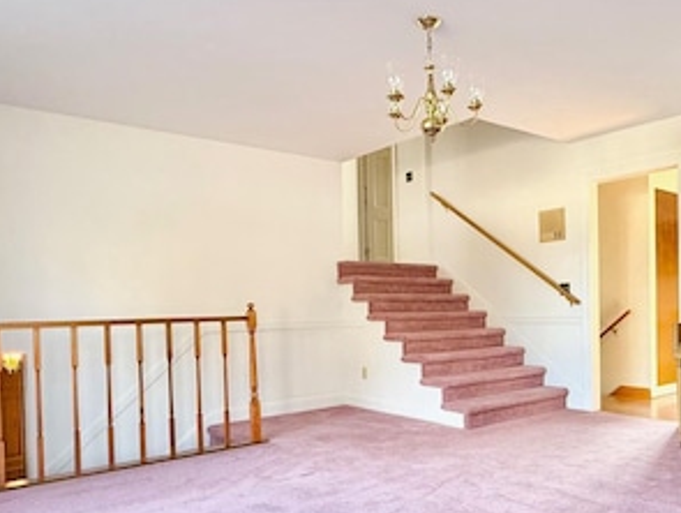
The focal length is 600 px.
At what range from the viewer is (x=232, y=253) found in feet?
19.7

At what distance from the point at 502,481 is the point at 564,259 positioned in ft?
9.20

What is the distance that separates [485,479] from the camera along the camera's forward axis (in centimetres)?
323

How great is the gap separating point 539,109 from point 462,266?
2.52 metres

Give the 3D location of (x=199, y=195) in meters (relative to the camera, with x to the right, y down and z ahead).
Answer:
(-1.18, -0.51, 5.87)

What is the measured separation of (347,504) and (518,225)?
380 centimetres

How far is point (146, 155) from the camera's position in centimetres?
564

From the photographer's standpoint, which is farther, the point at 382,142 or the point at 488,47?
the point at 382,142

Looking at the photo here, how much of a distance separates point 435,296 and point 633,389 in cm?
244

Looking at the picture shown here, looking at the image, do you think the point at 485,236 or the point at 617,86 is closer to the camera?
the point at 617,86

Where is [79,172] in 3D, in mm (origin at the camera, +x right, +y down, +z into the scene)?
(-1964, -622, 5373)

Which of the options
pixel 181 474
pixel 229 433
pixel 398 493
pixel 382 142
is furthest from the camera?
pixel 382 142

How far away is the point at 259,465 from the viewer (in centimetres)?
393

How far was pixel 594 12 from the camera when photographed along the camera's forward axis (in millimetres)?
2996

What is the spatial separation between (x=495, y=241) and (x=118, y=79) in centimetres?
361

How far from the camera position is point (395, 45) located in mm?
3574

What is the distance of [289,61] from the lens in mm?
3951

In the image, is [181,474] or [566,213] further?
[566,213]

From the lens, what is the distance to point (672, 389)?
6.08 meters

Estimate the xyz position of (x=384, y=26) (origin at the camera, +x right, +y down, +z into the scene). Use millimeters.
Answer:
(274, -1201, 3354)

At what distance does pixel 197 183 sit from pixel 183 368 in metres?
1.65

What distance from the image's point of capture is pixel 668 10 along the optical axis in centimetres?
291

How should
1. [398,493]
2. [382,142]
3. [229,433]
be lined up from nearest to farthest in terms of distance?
[398,493]
[229,433]
[382,142]
